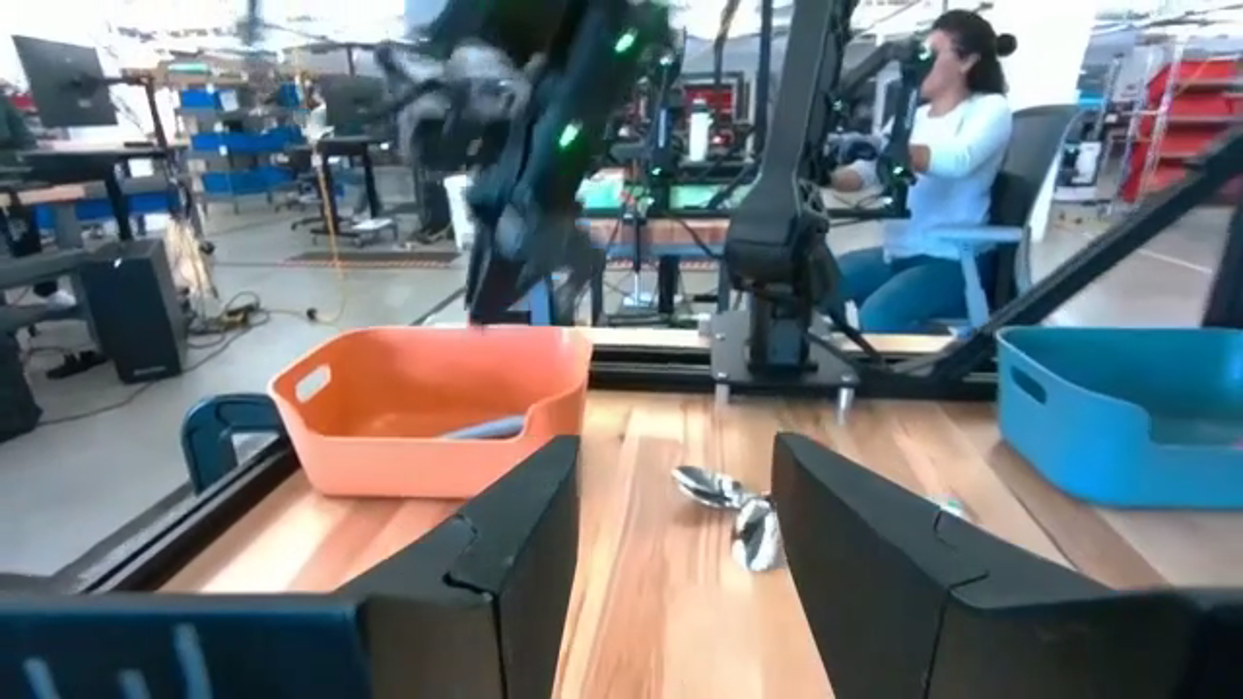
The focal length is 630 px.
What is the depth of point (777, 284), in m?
0.529
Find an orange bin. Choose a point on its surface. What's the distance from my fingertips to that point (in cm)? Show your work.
Where the fingertips would meet: pixel (684, 465), depth: about 11.0 cm
Orange bin: pixel (391, 387), depth: about 51.6 cm
Forward = object depth - fingertip depth = 51.6 - 11.0 = 40.6 cm
Right of the fingertips: about -20.3 cm
Down from the fingertips: about 0.7 cm
Distance = sqrt(forward^2 + right^2 + down^2) = sqrt(40.6^2 + (-20.3)^2 + 0.7^2) = 45.4 cm
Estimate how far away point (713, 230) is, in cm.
153.2
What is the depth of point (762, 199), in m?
0.517
